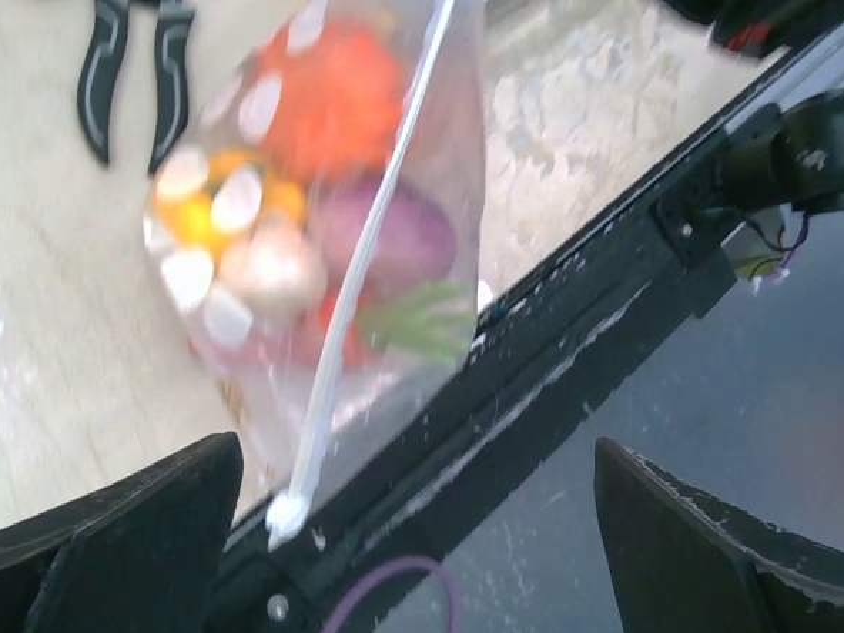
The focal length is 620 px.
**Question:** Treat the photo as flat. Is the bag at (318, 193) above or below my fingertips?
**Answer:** above

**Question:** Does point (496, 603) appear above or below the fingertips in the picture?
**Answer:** below

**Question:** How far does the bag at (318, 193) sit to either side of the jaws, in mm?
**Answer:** left by 49

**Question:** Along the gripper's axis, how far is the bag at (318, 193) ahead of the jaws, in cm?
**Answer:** 15.0

